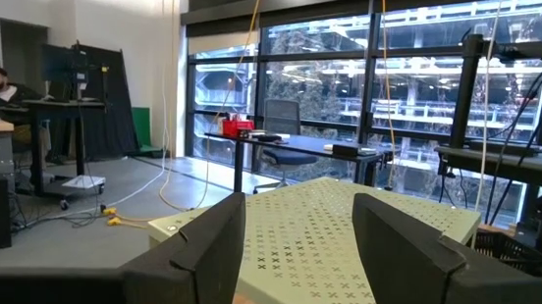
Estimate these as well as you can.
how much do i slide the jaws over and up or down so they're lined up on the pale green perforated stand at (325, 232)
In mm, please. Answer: 45mm right, then 128mm down.
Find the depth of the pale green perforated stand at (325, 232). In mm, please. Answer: 315mm.
